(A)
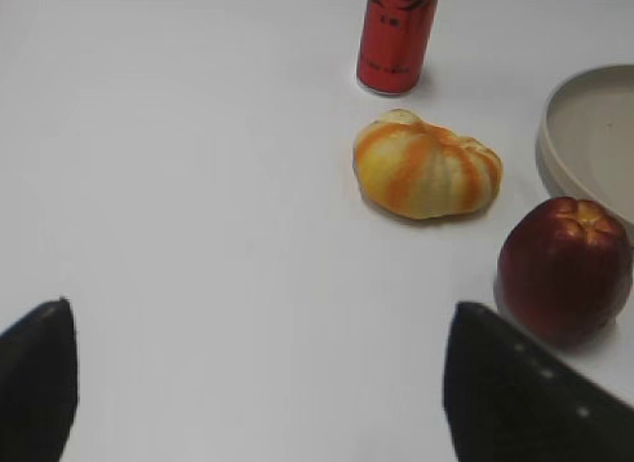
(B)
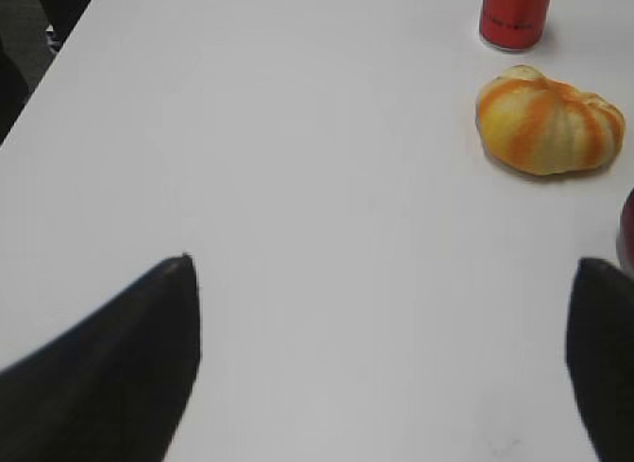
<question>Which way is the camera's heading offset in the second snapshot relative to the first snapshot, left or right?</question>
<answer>left</answer>
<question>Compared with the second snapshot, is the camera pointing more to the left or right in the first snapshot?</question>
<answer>right</answer>
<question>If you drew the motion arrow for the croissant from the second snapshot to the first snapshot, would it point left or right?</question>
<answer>left</answer>
